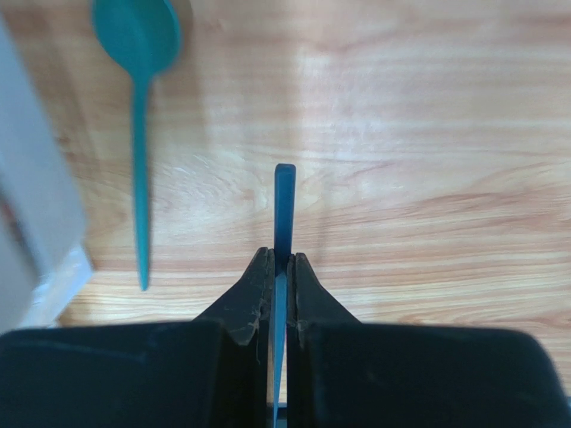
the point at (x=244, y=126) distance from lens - 20.8 cm
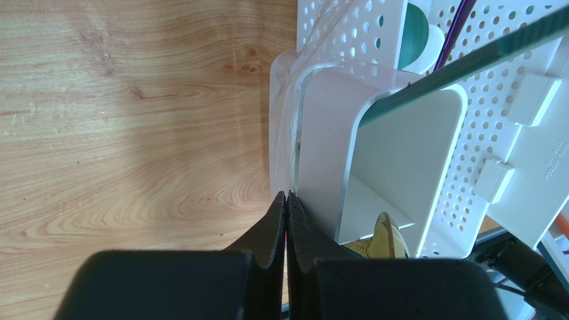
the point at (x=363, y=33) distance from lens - 14.0 cm
